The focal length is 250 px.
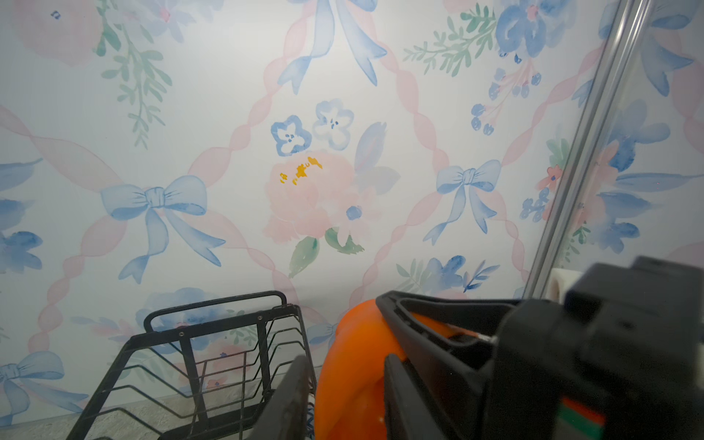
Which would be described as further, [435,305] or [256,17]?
[256,17]

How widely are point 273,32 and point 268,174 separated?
19.1 centimetres

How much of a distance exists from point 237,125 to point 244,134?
1.5 cm

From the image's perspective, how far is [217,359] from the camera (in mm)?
503

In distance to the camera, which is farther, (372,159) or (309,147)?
(372,159)

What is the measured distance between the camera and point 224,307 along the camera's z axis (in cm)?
47.0

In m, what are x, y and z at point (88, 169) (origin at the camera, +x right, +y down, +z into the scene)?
(-0.368, -0.076, 0.351)

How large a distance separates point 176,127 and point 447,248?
1.778 feet

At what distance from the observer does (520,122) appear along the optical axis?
48.2 centimetres

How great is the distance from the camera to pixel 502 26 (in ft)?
1.360

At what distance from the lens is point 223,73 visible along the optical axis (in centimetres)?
35.2

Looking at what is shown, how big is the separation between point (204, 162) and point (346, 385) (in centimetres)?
38.2

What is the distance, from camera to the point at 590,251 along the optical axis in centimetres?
52.6

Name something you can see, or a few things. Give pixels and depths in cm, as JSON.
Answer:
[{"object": "plain orange bowl", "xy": [354, 362], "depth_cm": 12.3}]

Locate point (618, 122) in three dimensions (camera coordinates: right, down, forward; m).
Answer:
(0.514, -0.184, 0.466)

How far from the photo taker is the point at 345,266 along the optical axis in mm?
507

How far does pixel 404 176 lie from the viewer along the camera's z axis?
0.470 metres

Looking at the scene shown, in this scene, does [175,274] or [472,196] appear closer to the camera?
[175,274]
